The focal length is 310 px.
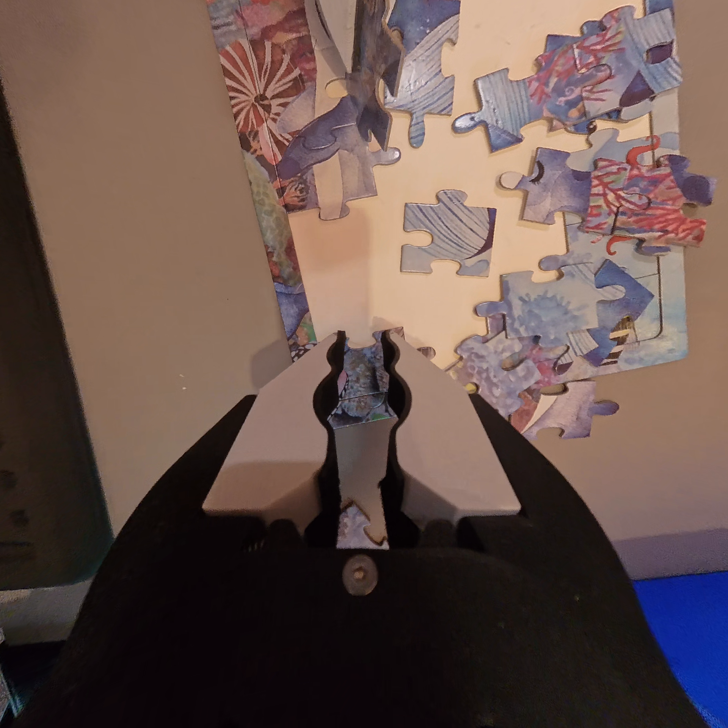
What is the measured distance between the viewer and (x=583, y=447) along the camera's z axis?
179 millimetres

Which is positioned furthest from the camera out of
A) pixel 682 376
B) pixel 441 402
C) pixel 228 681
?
pixel 682 376

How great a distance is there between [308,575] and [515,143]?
0.653ft

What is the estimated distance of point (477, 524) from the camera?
0.201 feet

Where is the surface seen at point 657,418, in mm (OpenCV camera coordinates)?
(171, 32, 177)

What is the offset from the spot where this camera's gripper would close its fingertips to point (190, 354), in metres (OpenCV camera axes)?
(-0.096, 0.010, 0.016)

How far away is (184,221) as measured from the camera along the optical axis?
158 millimetres

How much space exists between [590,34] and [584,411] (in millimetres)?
189

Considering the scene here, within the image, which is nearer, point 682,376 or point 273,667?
point 273,667

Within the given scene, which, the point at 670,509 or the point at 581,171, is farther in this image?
the point at 670,509

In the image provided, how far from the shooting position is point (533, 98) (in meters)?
0.152

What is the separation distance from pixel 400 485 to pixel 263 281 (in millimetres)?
133

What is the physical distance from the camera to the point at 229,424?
8.3cm

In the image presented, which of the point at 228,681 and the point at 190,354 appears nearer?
the point at 228,681

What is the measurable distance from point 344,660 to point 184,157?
20.2cm

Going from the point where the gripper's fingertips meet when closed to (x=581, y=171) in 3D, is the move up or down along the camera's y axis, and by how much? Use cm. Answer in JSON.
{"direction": "up", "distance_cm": 8.4}

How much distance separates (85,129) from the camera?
0.151 m

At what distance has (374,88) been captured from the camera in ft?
0.475

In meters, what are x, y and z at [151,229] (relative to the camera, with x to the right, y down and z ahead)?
(-0.110, -0.070, 0.158)

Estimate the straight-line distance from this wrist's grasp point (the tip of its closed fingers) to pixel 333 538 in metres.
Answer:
0.126

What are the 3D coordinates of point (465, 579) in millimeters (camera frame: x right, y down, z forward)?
(16, 35, 49)

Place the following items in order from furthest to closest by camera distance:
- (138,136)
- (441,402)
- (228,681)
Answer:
(138,136), (441,402), (228,681)

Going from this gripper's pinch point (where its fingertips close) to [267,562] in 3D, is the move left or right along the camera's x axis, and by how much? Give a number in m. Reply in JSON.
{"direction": "left", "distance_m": 0.017}

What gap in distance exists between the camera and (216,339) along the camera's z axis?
0.550 ft

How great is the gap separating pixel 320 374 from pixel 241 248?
10.0 cm

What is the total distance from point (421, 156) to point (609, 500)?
8.83 inches

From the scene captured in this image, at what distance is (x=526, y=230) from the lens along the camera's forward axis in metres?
0.162
